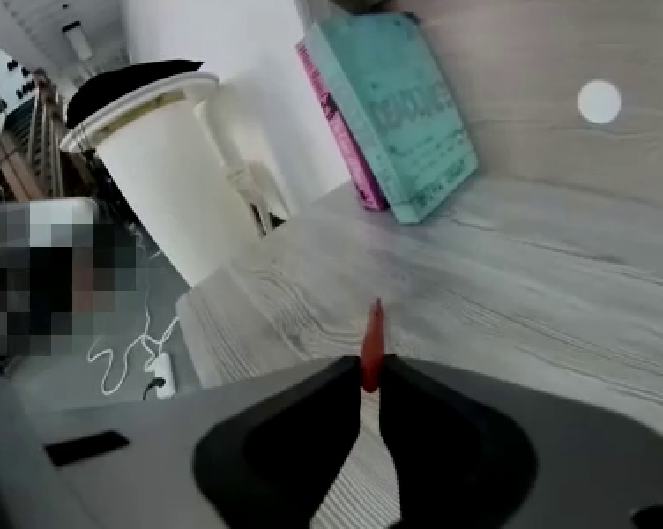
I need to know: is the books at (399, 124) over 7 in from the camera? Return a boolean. true
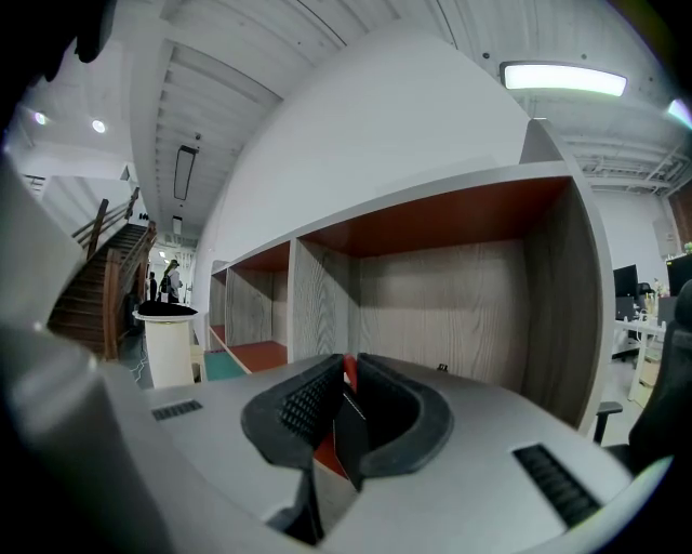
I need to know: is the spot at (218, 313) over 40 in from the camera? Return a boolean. false
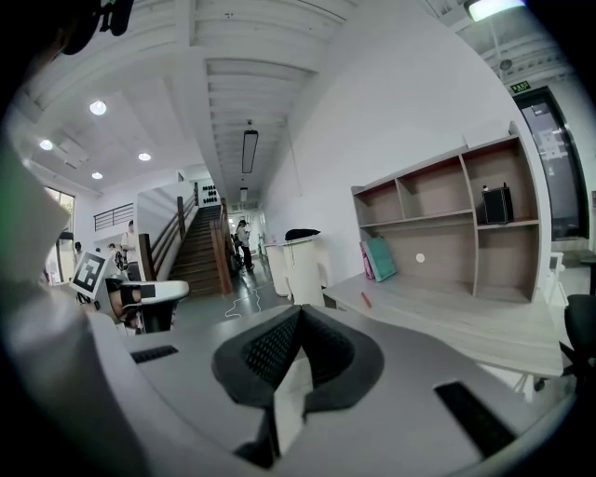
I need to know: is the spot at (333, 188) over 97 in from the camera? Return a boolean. false
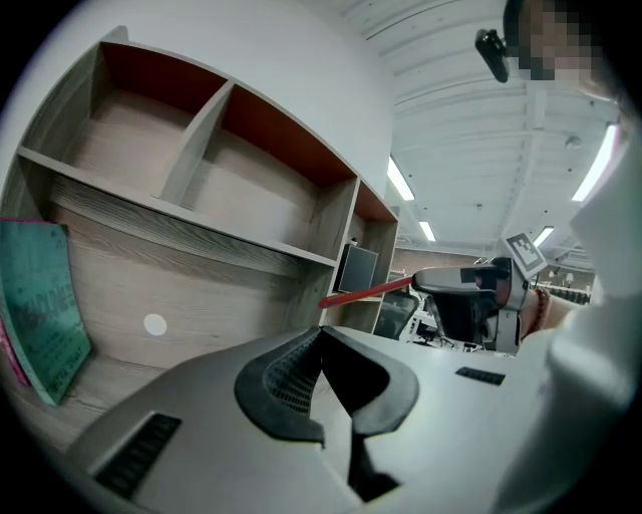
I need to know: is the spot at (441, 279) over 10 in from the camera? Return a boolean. false
